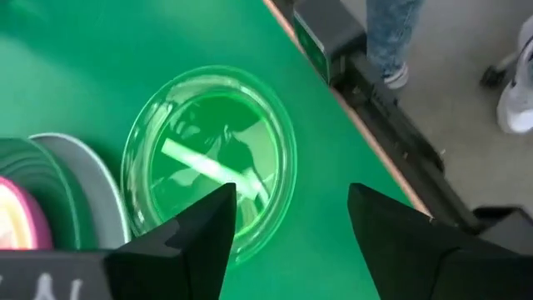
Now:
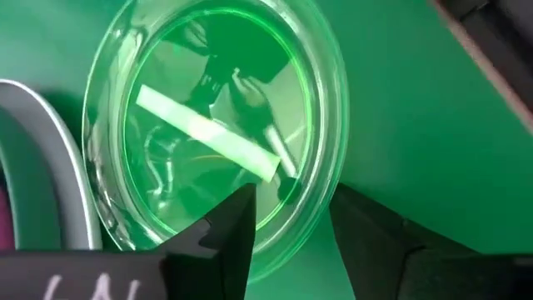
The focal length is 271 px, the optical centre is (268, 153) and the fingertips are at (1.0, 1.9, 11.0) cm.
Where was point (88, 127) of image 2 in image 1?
[127, 168]
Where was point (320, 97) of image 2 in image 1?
[283, 151]
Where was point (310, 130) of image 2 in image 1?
[278, 174]
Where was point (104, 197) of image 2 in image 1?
[139, 215]
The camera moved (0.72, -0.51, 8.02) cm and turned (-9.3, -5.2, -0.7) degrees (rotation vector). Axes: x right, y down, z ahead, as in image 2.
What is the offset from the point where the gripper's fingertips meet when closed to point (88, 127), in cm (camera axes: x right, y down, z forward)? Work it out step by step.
Match in image 1: (127, 168)
Lens distortion: small
With the camera's turn undone = (127, 168) rotated by (9.3, 5.2, 0.7) degrees = (156, 123)
Disparity in x = 156 - 88 = 68 px
Pixels from centre = 156 - 268 = -112 px
Depth = (focal length * move right - pixels from centre * move ahead) / disparity = (271 * 0.72 - (-112) * 8.02) / 68 = (195.12 - (-898.24)) / 68 = 1093.36 / 68 = 16.1 cm
Right of the camera ~ -10.9 cm
Down from the camera ~ -1.6 cm
Offset = (right, down, depth) - fingertips = (-10.9, -1.6, 16.1) - (1.0, 1.9, 11.0) = (-11.9, -3.5, 5.1) cm
Would the fingertips close on that exact spot? no
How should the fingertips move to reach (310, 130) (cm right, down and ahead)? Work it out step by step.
Match in image 1: (278, 174)
Lens distortion: small
With the camera's turn undone = (278, 174) rotated by (9.3, 5.2, 0.7) degrees = (303, 130)
Disparity in x = 303 - 310 = -7 px, too small to triangulate
Depth by eye ~ 10.9 cm
Right of the camera = (x - centre x) * depth / focal length = (310 - 268) * 10.9 / 271 = 1.7 cm
Down from the camera = (y - centre y) * depth / focal length = (130 - 153) * 10.9 / 271 = -0.9 cm
Offset = (right, down, depth) - fingertips = (1.7, -0.9, 10.9) - (1.0, 1.9, 11.0) = (0.7, -2.8, -0.1) cm
Would the fingertips close on that exact spot? no
